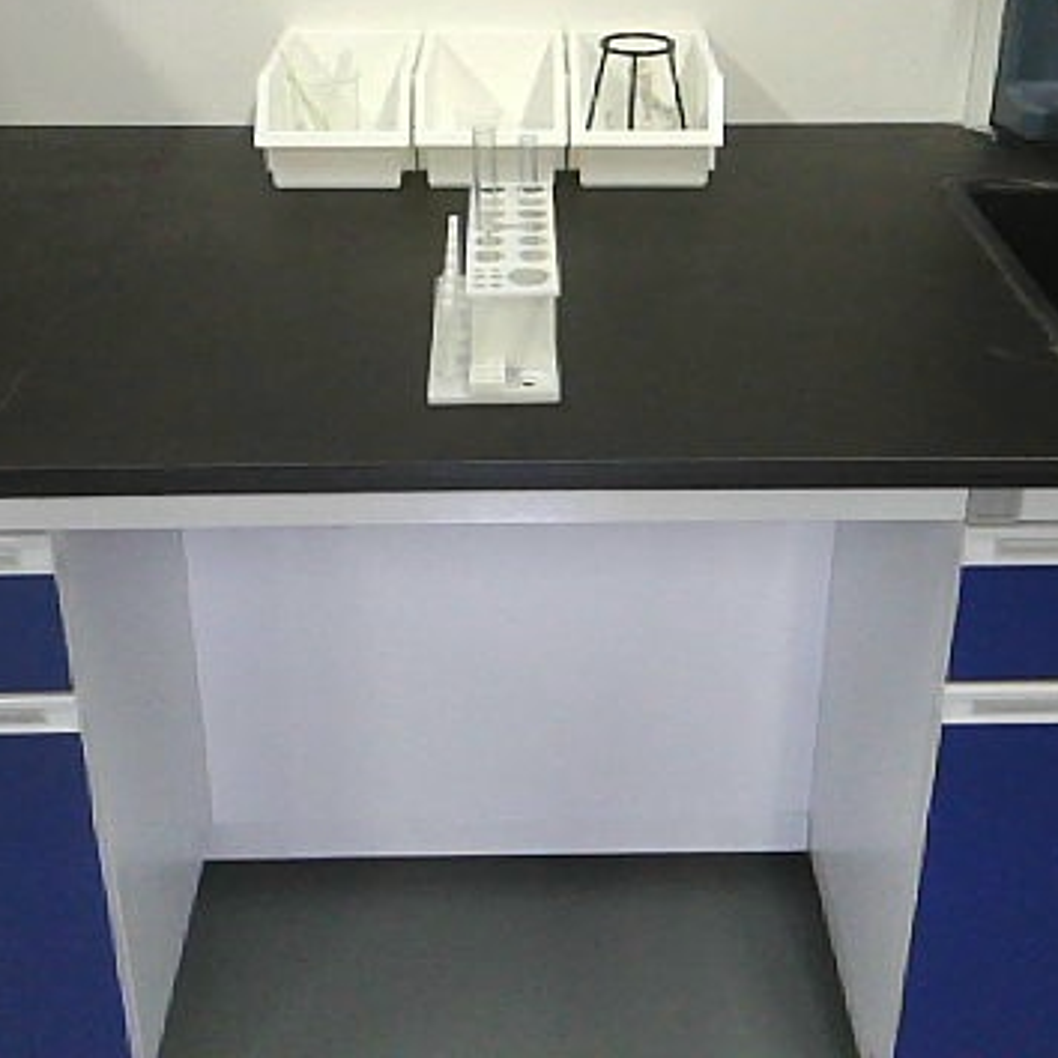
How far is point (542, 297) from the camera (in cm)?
109.0
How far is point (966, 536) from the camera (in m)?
1.09
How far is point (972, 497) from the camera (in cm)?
105.8
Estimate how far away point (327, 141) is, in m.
1.48
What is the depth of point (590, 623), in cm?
153.2
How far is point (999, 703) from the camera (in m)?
1.16
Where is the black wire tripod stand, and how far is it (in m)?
(635, 55), 1.629 m
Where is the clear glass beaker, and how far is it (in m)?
(321, 91), 1.626 m
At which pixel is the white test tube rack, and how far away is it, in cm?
(497, 309), 109.2 cm
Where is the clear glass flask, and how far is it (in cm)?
(638, 91), 160.3 cm
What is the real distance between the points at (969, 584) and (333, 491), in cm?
48.0
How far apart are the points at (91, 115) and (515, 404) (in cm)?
83.9
